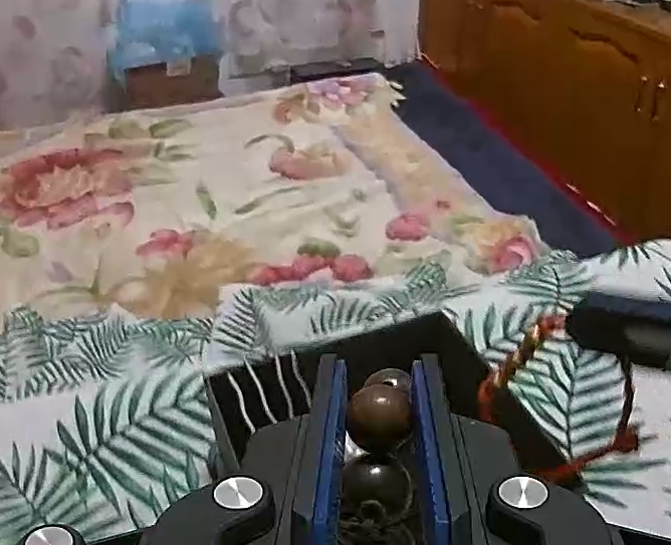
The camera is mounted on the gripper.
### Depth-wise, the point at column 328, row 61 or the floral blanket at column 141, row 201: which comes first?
The floral blanket at column 141, row 201, it seems.

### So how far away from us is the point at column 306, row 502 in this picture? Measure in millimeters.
It's about 84 millimeters away.

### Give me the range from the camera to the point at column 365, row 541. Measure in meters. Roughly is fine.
0.12 meters.

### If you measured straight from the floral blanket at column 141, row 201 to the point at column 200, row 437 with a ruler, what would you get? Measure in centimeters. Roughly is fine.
My estimate is 80 centimeters.

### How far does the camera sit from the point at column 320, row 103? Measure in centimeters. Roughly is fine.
137 centimeters.

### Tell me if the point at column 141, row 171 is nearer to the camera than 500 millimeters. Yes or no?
no

